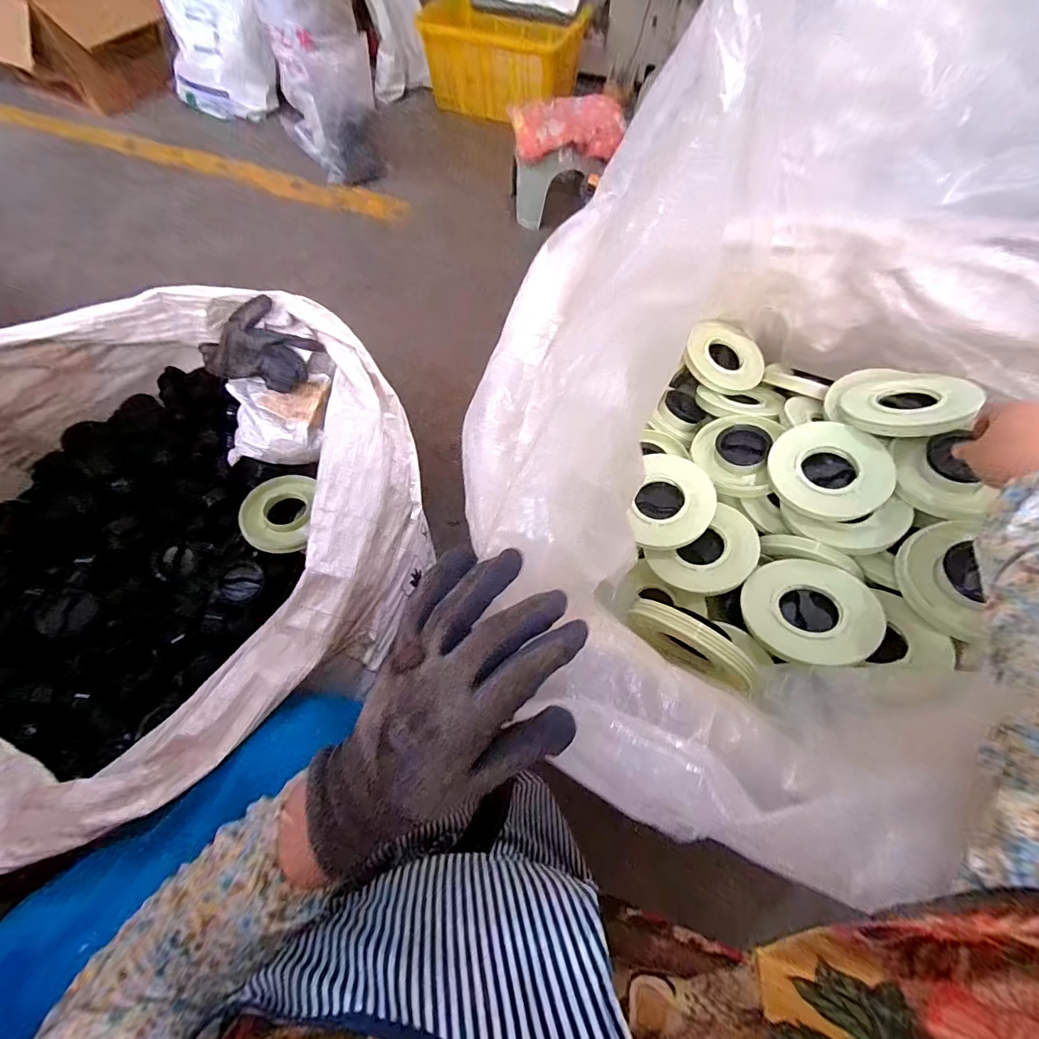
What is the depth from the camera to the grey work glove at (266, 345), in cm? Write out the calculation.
Edge pixels: (228, 317), (302, 384)
Real size parallel to the image plane ≈ 14.9 cm
Size in the image = √((302 - 228)² + (384 - 317)²) = 100 px
Focal length ≈ 460 px
Distance = focal length × real size / size in the image = 460 × 14.9 / 100 = 68.5 cm
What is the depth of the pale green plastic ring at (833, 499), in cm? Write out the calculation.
Edge pixels: (767, 471), (896, 471)
Real size parallel to the image plane ≈ 15.7 cm
Size in the image = 896 - 767 = 129 px
Distance = focal length × real size / size in the image = 460 × 15.7 / 129 = 56.0 cm
